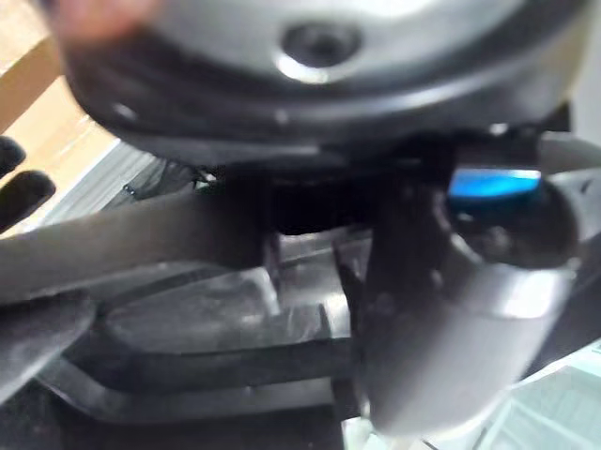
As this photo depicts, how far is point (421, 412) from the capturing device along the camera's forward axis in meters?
0.066

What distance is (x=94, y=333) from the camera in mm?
96

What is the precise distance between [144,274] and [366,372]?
63 millimetres

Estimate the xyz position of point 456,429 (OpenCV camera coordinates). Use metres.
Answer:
(0.035, 0.045, 0.069)

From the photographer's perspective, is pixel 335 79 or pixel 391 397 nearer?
pixel 335 79

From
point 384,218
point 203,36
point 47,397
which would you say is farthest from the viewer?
point 47,397

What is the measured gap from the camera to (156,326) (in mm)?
97

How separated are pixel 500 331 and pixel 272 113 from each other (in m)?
0.055

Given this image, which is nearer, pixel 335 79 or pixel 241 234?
pixel 335 79

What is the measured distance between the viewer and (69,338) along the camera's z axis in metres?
0.069

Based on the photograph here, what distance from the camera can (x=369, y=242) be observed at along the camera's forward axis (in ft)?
0.246

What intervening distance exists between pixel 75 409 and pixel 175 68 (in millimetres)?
145

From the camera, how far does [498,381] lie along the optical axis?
5.8 cm

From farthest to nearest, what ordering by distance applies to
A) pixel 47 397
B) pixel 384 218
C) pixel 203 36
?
pixel 47 397
pixel 384 218
pixel 203 36

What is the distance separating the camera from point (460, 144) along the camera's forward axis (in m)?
0.051

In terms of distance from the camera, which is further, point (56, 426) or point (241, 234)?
point (56, 426)

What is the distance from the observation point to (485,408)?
0.063m

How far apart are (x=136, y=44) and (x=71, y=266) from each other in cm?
5.8

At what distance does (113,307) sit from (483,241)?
0.324ft

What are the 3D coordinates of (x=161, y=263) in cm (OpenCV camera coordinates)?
(-3.7, 0.5, 6.9)

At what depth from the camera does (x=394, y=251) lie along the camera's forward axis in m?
0.061

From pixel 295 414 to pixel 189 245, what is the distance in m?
0.097

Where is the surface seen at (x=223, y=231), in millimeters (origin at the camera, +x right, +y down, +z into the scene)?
(-22, -3, 70)
